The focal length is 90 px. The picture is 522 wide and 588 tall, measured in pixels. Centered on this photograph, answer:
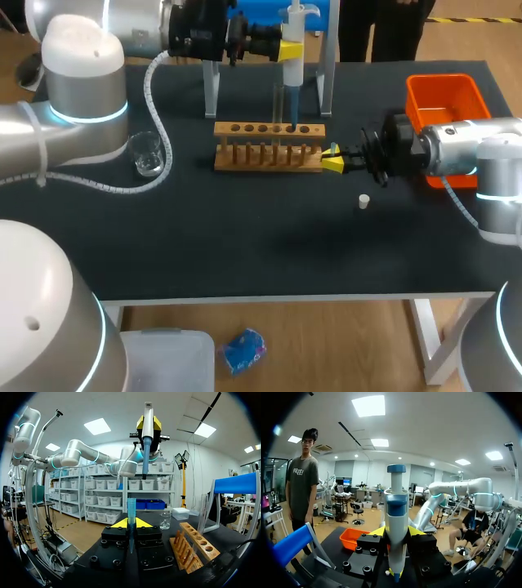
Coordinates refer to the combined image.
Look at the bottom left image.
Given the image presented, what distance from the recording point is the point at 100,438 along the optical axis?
2.42m

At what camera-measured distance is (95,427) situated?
1.72m

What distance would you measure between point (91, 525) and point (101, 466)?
5.193 feet

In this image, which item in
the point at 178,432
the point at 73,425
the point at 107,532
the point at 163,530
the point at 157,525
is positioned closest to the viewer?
the point at 107,532

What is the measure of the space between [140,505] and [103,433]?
2334 mm

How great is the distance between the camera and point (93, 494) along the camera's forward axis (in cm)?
262.2

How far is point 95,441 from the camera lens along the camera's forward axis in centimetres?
254.4

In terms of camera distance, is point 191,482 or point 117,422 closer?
point 117,422

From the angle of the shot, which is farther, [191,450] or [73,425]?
[191,450]

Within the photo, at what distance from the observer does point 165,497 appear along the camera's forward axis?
2.33 meters

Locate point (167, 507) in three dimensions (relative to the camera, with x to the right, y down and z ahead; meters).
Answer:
(0.851, 0.465, 1.925)

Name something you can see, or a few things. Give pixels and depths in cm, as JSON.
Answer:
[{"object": "pipette", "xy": [146, 441], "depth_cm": 15.3}, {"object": "rack", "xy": [197, 537], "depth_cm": 15.4}]

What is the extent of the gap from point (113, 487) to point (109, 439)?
171.1 cm

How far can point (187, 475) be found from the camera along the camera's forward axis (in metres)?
2.24

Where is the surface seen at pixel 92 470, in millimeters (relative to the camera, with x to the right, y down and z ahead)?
(-1082, -469, 2163)

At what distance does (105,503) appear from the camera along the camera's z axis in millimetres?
2067

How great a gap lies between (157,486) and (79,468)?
2.28 metres

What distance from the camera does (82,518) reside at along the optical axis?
233.3 cm
